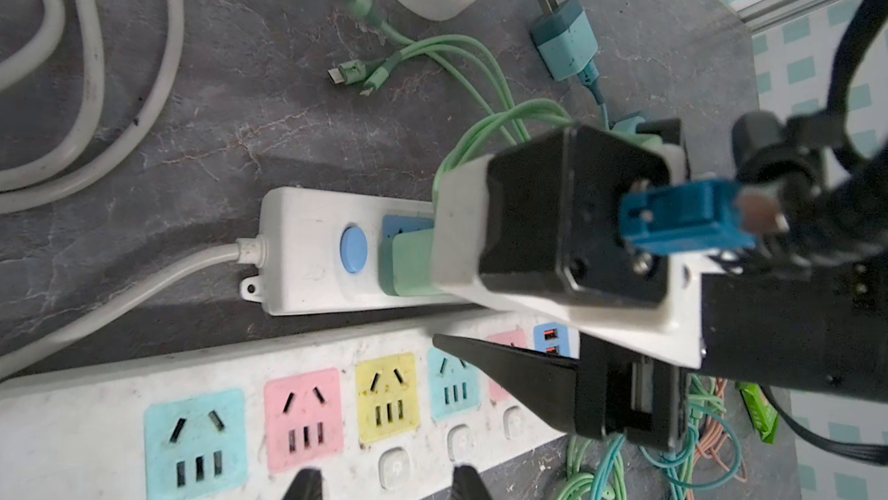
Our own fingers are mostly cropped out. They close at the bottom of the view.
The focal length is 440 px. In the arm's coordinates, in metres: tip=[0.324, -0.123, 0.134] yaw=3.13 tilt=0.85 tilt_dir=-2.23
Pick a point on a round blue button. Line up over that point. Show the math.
Round blue button: at (351, 239)
Spot straight below the gripper: (247, 419)
Error right in the image ≈ 0.044 m
Error up in the image ≈ 0.070 m
Image right, in the arm's axes = (cos(yaw), sin(yaw)) = (cos(3.13), sin(3.13)) = (-1.000, 0.012)
Image up, in the arm's axes = (-sin(yaw), cos(yaw)) = (-0.012, -1.000)
Move = error right × image right + error up × image up = 0.044 × (-1.000, 0.012) + 0.070 × (-0.012, -1.000) = (-0.045, -0.069) m
New position = tip + move = (0.324, -0.123) + (-0.045, -0.069) = (0.279, -0.192) m
Distance to move = √((-0.045)² + (-0.069)²) = 0.082 m
Lined up before moving (within 0.02 m)? 0.082 ≥ 0.02, so no
